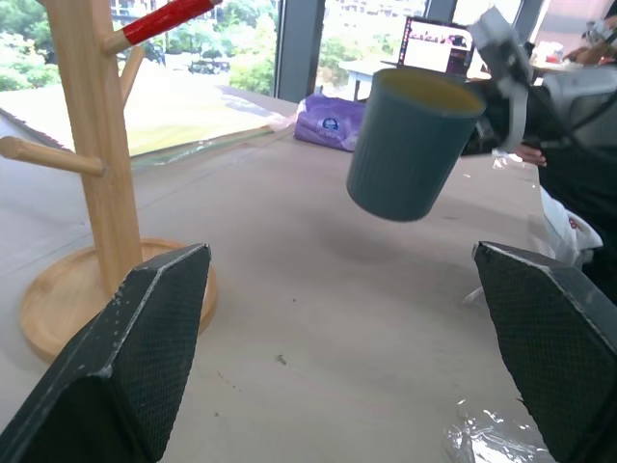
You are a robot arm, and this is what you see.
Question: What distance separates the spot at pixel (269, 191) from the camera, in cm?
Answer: 43.8 centimetres

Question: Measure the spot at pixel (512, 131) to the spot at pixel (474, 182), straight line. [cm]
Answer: 23.0 centimetres

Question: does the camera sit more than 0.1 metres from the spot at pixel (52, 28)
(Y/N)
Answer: Y

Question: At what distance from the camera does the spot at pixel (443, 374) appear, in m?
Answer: 0.243 metres

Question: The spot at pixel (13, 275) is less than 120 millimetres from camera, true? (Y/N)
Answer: N

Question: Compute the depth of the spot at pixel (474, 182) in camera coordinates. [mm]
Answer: 538 millimetres

